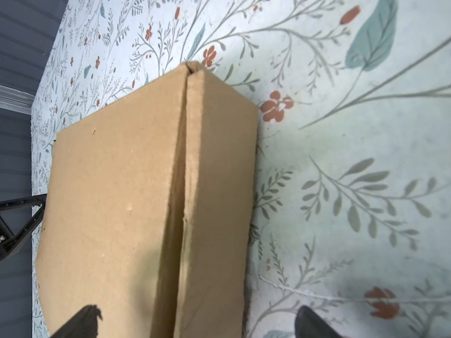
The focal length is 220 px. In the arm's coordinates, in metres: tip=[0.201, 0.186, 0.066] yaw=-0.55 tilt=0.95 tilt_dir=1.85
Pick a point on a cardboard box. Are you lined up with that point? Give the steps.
Cardboard box: pixel (143, 243)
Going straight down, the gripper lands at: (211, 309)
Gap right in the image ≈ -0.024 m
Gap up in the image ≈ 0.028 m
Image right, in the arm's axes = (cos(yaw), sin(yaw)) = (cos(-0.55), sin(-0.55)) = (0.853, -0.523)
Image up, in the arm's axes = (-sin(yaw), cos(yaw)) = (0.523, 0.853)
Move = gap right * image right + gap up * image up = -0.024 * (0.853, -0.523) + 0.028 * (0.523, 0.853) = (-0.006, 0.036) m
Goal = tip + move = (0.201, 0.186) + (-0.006, 0.036) = (0.195, 0.222) m
Length of the move = sqrt((-0.006)^2 + 0.036^2) = 0.036 m
Lined up (within 0.02 m)? 0.036 >= 0.02, so no
